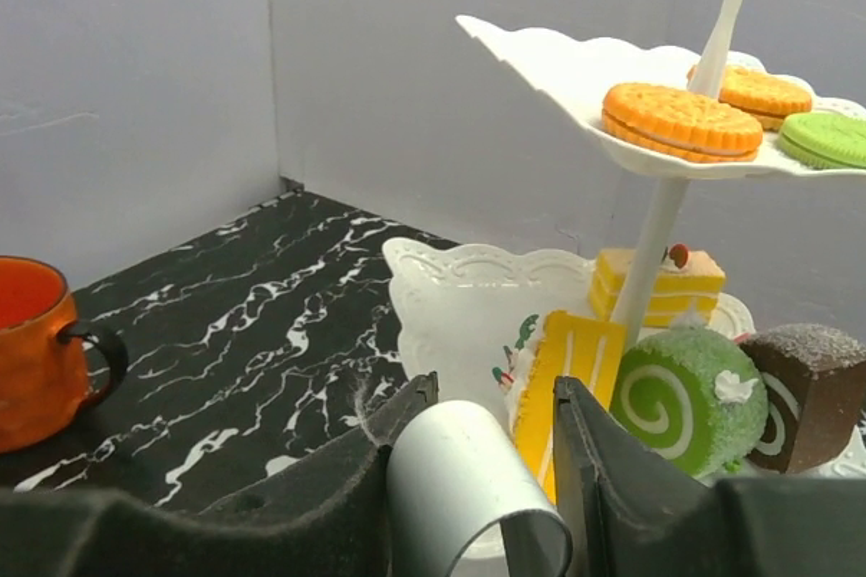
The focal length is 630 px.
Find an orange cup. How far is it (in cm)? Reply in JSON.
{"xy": [2, 368], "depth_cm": 32.2}
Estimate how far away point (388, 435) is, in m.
0.103
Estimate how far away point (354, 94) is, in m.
0.668
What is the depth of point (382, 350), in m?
0.493
